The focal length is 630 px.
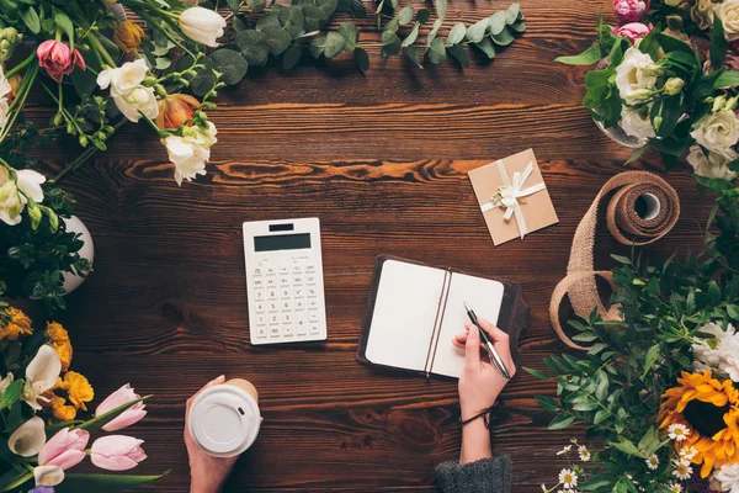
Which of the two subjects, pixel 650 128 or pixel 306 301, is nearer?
pixel 650 128

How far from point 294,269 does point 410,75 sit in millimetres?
431

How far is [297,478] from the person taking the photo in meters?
1.19

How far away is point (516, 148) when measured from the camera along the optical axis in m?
1.21

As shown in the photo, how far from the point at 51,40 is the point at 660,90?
2.22 ft

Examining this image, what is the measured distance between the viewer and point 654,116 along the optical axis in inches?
28.4

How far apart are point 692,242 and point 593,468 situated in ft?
1.60

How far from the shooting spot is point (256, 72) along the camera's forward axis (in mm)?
1179

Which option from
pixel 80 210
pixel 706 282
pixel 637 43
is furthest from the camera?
pixel 80 210

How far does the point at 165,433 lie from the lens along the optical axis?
1178mm

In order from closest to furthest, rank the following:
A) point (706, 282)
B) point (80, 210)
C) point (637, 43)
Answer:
point (637, 43), point (706, 282), point (80, 210)

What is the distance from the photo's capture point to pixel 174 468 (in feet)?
3.86

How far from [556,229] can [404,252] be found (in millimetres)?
299

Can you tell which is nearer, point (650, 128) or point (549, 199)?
point (650, 128)

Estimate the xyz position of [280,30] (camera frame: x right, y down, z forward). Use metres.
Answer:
(-0.16, -0.39, 1.13)

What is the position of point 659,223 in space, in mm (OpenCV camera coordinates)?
(524, -41, 1132)

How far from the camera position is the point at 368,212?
120 cm

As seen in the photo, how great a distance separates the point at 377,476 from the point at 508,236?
53 cm

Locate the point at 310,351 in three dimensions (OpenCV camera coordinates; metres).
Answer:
(-0.11, 0.20, 1.19)

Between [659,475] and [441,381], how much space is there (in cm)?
44

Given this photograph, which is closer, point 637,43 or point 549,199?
point 637,43

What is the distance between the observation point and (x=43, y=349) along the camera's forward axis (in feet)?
2.31

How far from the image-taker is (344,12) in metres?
1.19
